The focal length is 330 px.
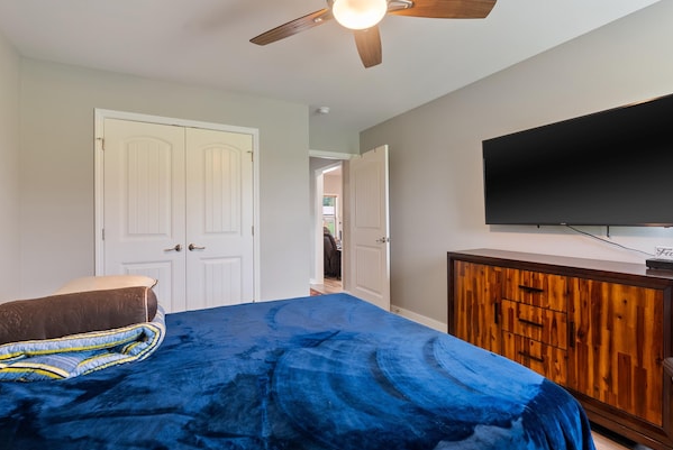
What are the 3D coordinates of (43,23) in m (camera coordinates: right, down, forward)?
(-1.90, -1.31, 2.16)

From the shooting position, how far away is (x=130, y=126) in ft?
9.71

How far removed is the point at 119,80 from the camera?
2906 mm

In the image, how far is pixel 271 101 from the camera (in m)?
3.56

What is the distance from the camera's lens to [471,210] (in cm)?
316

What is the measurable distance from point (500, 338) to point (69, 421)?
2.40 meters

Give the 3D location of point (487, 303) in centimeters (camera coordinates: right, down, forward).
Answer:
(111, 58, 244)

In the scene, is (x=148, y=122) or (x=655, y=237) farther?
(x=148, y=122)

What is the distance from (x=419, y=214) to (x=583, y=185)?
174 centimetres

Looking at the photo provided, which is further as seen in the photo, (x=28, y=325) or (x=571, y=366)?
(x=571, y=366)

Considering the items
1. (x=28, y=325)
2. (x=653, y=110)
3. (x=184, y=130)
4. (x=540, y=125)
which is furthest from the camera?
(x=184, y=130)

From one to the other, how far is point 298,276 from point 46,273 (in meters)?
2.16

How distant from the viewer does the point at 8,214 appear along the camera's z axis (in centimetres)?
238

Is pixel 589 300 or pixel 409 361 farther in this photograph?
pixel 589 300

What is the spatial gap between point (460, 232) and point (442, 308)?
2.68 feet

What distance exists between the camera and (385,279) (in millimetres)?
3855

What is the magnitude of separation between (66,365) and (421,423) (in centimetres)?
106

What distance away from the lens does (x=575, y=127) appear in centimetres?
222

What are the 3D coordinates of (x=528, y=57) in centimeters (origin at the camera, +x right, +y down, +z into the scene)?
(153, -133, 262)

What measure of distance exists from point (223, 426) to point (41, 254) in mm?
2817

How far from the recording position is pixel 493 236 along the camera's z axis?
2.94 m

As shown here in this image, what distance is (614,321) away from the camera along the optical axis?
1767 mm

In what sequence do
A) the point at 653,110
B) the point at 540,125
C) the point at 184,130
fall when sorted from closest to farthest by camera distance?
the point at 653,110 < the point at 540,125 < the point at 184,130
